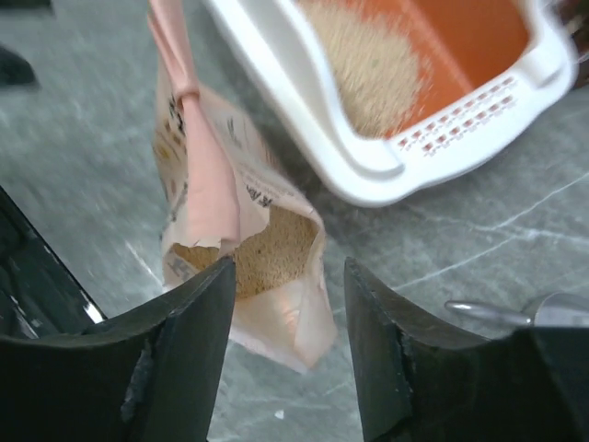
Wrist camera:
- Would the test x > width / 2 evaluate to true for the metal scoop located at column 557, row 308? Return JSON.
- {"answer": "yes"}
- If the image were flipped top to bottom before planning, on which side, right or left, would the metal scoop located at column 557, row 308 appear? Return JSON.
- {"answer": "right"}
